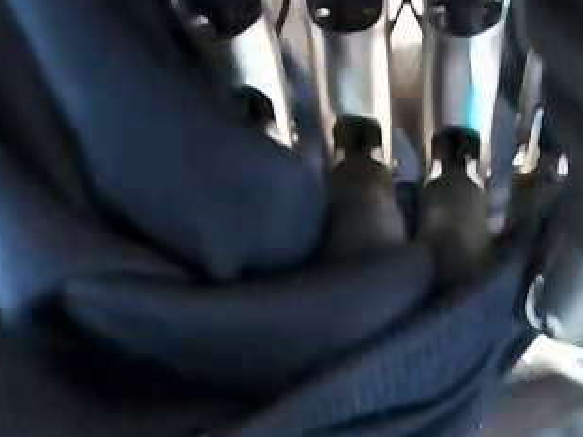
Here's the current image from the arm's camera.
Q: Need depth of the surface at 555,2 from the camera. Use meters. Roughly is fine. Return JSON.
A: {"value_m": 0.07}
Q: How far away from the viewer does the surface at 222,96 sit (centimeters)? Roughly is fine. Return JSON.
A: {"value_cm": 12}
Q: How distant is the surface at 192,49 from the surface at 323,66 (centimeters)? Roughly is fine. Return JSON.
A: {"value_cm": 3}
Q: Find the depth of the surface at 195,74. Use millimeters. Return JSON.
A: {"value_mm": 104}
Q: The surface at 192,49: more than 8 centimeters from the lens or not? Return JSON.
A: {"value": true}
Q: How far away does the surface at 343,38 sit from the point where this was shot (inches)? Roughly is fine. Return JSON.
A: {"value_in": 5}
